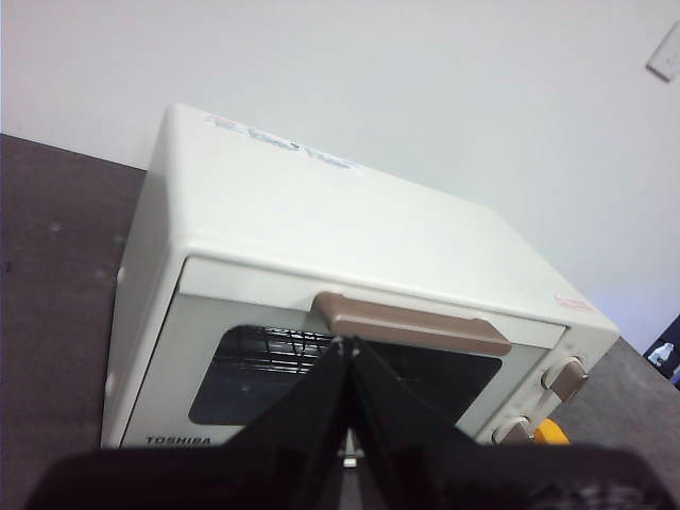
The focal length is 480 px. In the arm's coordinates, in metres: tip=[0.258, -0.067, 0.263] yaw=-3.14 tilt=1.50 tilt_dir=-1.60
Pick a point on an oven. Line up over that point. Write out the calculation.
Oven: at (319, 245)
Spot straight below the gripper: (282, 493)
Error right in the image ≈ -0.001 m
Error up in the image ≈ 0.163 m
Image right, in the arm's axes = (cos(yaw), sin(yaw)) = (cos(-3.14), sin(-3.14)) = (-1.000, -0.002)
Image up, in the arm's axes = (-sin(yaw), cos(yaw)) = (0.002, -1.000)
Move = error right × image right + error up × image up = -0.001 × (-1.000, -0.002) + 0.163 × (0.002, -1.000) = (0.001, -0.163) m
New position = tip + move = (0.258, -0.067) + (0.001, -0.163) = (0.259, -0.230) m
Distance to move = √(0.001² + (-0.163)²) = 0.163 m
Lined up before the move (within 0.02 m)? 0.163 ≥ 0.02, so no
